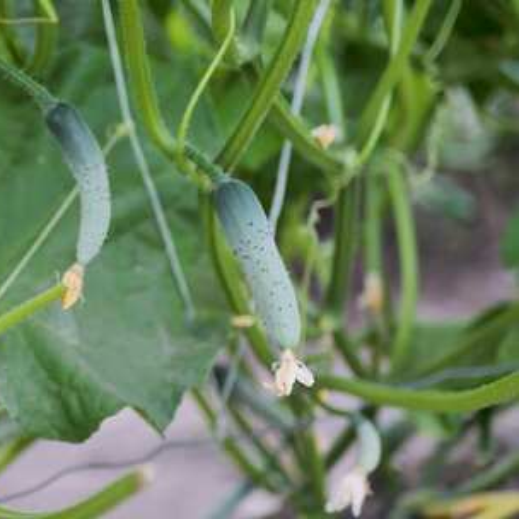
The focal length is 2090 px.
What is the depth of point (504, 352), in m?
1.120
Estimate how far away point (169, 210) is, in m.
1.025
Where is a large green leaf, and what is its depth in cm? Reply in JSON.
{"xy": [11, 215], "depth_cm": 102.3}
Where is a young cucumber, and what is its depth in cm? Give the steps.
Pixel: (258, 260)
Endpoints: (227, 180), (292, 345)
Size in pixels = √((292 − 227)² + (345 − 180)²) = 177 px
Physical size ≈ 6.6 cm
Depth = focal length × physical size ÷ size in pixels = 2090 × 6.6 ÷ 177 = 77.9 cm
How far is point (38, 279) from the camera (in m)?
0.992
